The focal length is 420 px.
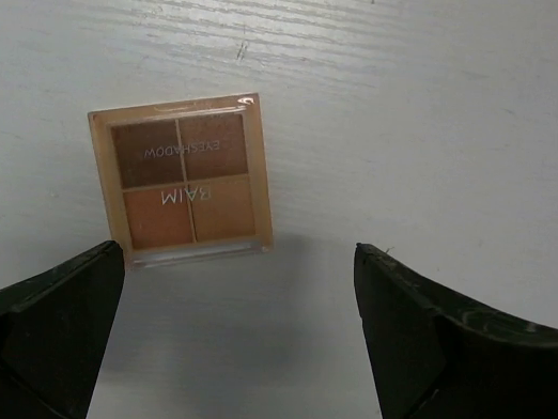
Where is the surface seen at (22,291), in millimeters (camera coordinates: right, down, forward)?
(-60, 19, 94)

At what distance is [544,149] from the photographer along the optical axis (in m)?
0.201

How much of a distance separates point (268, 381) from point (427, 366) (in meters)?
0.135

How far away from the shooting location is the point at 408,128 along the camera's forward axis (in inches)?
7.40

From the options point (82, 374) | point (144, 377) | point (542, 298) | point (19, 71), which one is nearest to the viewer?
point (82, 374)

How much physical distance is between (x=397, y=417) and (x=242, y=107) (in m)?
0.122

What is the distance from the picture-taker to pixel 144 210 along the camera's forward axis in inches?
6.74

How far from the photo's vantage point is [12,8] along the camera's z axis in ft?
0.496

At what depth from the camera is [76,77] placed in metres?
0.161

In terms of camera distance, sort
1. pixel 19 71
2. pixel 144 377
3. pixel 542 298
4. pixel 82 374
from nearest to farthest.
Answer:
pixel 82 374 < pixel 19 71 < pixel 144 377 < pixel 542 298

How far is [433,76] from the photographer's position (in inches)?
7.24

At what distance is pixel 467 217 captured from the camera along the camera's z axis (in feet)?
0.666

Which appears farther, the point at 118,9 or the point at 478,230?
the point at 478,230

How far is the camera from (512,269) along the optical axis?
214mm

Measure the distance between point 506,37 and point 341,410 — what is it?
0.193m

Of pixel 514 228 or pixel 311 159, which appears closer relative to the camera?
pixel 311 159

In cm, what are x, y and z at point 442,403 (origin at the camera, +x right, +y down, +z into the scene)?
(3.1, 3.7, 8.2)

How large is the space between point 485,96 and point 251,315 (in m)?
0.145

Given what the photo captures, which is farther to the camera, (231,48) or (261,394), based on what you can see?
(261,394)

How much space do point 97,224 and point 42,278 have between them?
7.6cm

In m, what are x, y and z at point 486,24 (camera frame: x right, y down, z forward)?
(0.088, -0.079, 0.182)

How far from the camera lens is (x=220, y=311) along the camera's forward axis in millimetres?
195

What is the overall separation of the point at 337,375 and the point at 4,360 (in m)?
0.168
